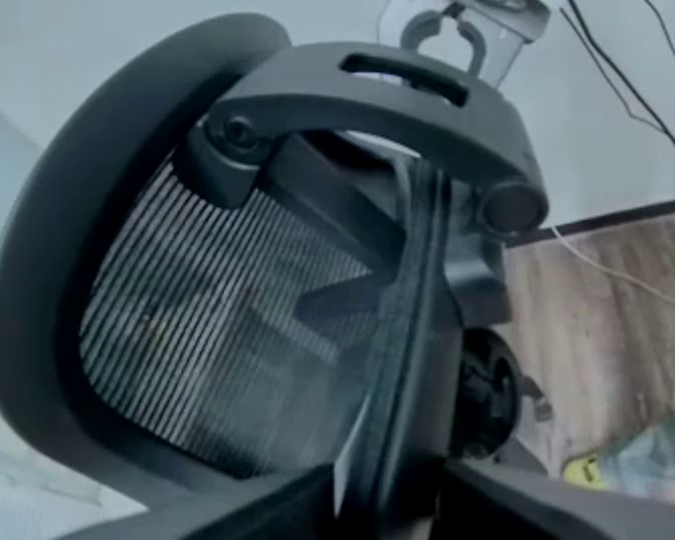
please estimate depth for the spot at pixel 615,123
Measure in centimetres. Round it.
Estimated at 71 centimetres.
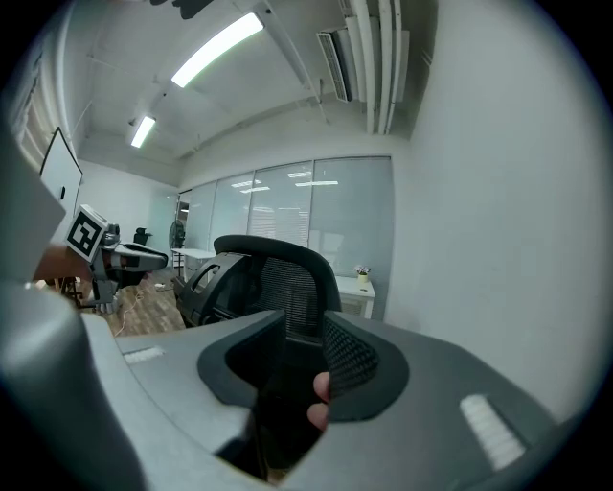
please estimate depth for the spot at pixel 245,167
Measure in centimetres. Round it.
Estimated at 231 centimetres.
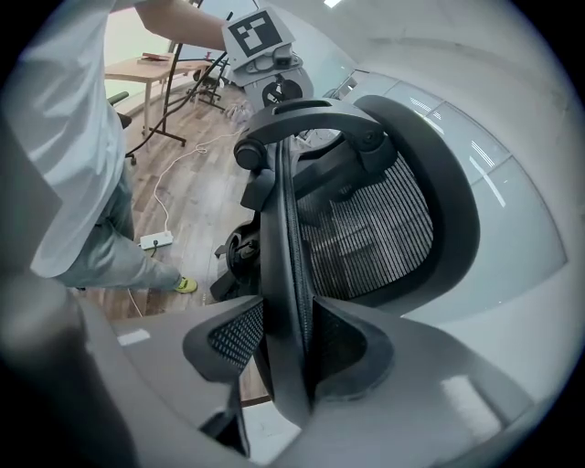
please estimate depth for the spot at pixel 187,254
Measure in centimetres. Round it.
Estimated at 80 centimetres.
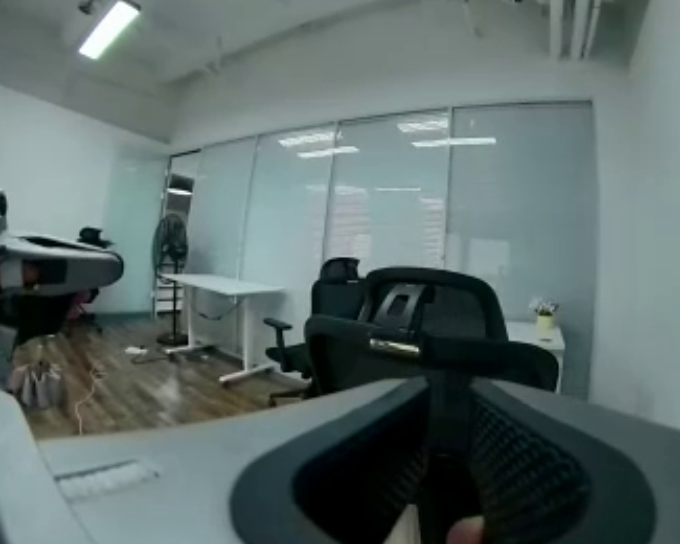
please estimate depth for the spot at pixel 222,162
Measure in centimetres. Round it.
Estimated at 356 centimetres.
